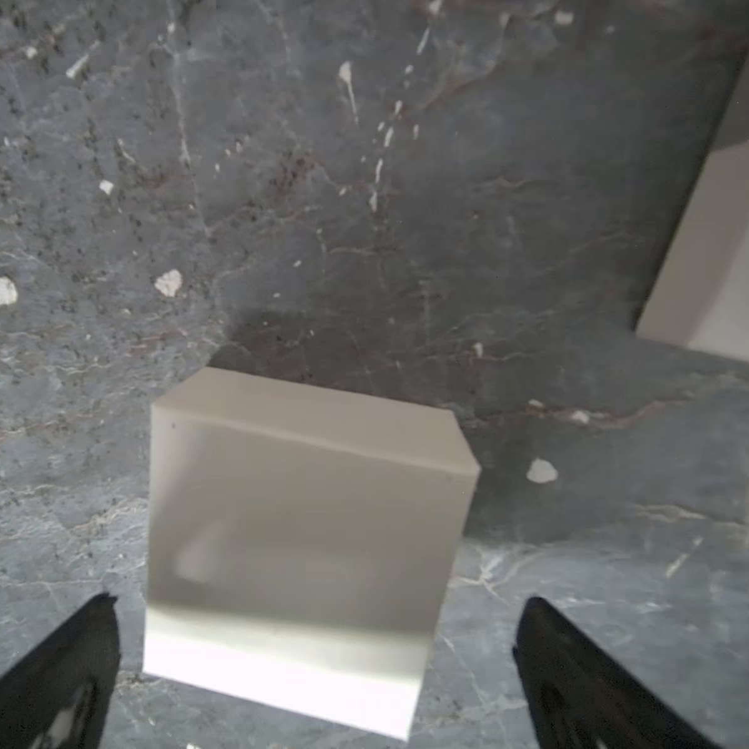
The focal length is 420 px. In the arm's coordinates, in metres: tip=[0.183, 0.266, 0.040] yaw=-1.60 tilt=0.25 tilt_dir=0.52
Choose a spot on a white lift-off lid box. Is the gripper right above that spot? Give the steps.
White lift-off lid box: at (323, 555)
Where the gripper would land: (327, 614)
Offset right in the image ≈ -0.001 m
Offset up in the image ≈ 0.019 m
Image right, in the arm's axes = (cos(yaw), sin(yaw)) = (cos(-1.60), sin(-1.60)) = (-0.029, -1.000)
Image up, in the arm's axes = (-sin(yaw), cos(yaw)) = (1.000, -0.029)
Move = offset right × image right + offset up × image up = -0.001 × (-0.029, -1.000) + 0.019 × (1.000, -0.029) = (0.019, 0.000) m
New position = tip + move = (0.183, 0.266) + (0.019, 0.000) = (0.202, 0.266) m
Length of the move = √(0.019² + 0.000²) = 0.019 m
Lined up (within 0.02 m)? 0.019 < 0.02, so yes
